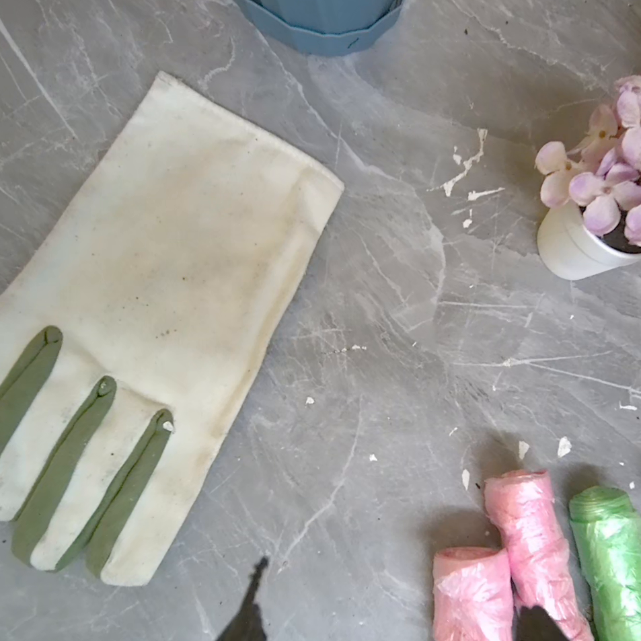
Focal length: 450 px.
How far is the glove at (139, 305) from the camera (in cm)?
24.0
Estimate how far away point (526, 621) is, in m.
0.091
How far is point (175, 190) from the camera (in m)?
0.269
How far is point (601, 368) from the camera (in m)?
0.314
